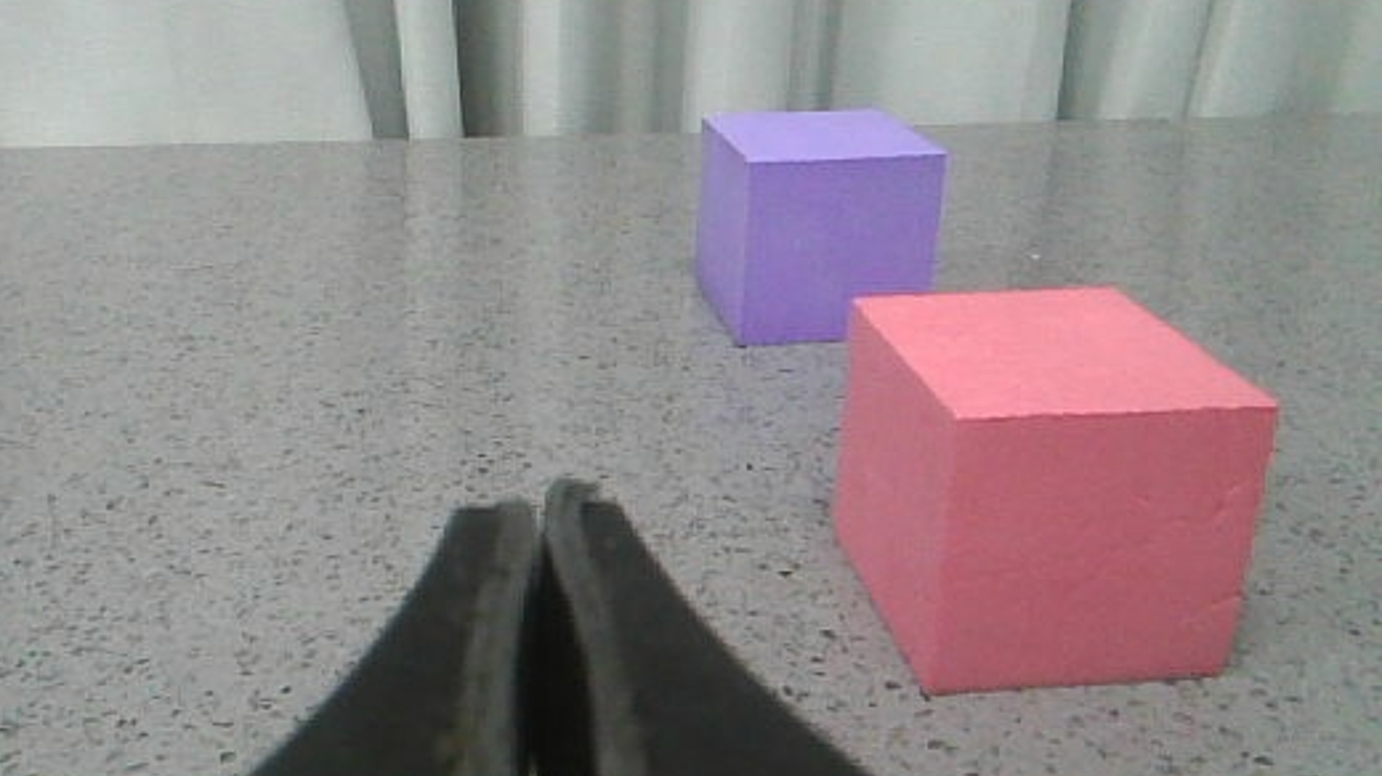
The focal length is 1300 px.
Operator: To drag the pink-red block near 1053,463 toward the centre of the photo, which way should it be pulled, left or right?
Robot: left
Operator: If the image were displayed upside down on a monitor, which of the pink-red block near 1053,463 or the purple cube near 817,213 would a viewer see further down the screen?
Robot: the purple cube
